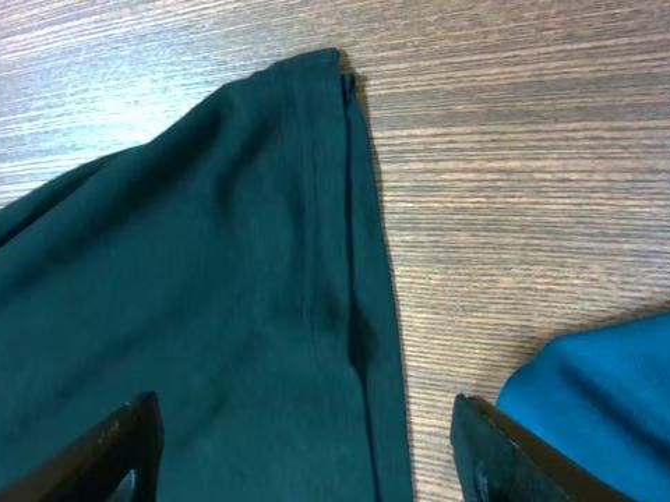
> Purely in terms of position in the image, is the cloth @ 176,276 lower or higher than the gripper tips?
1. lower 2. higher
2. higher
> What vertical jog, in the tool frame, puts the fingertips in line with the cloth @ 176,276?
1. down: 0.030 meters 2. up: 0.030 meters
1. down: 0.030 meters
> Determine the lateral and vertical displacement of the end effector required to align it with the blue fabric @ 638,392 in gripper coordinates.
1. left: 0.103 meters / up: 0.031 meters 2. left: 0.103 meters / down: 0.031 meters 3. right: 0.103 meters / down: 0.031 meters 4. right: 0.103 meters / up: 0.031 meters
3. right: 0.103 meters / down: 0.031 meters
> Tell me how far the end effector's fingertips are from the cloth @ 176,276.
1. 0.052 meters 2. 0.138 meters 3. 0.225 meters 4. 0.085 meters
2. 0.138 meters
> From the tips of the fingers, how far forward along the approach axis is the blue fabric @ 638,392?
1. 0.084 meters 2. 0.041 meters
2. 0.041 meters
